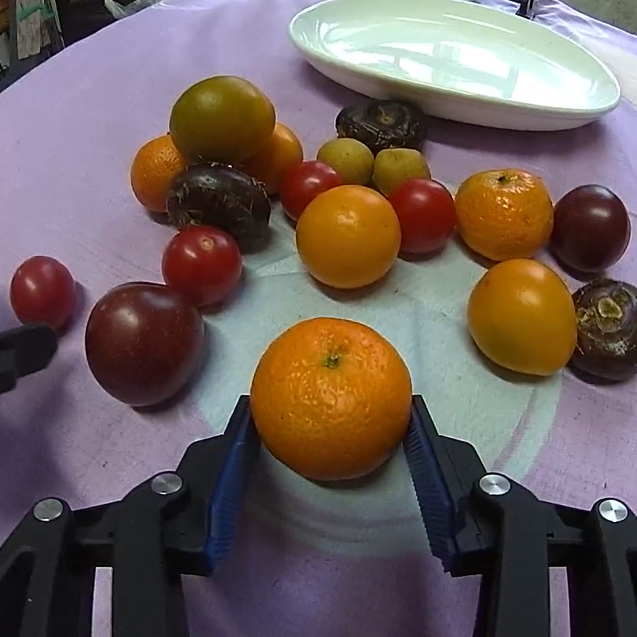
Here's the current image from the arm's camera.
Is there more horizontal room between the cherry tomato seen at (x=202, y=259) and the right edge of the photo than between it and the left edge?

yes

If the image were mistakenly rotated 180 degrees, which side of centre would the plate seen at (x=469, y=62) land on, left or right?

left

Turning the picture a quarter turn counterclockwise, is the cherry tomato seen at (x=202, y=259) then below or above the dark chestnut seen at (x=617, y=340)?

below

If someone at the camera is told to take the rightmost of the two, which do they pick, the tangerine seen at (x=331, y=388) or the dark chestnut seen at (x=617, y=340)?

the dark chestnut

